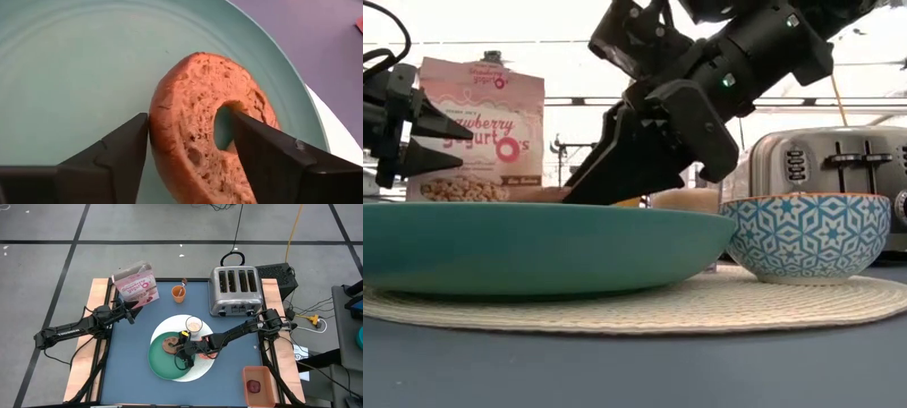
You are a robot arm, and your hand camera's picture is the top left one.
The off-center distance of the brown bagel located at (205, 132) from the gripper centerline is 0.6 cm right.
Relative to where the jaws point in the wrist view, the brown bagel located at (205, 132) is 0.2 cm down.
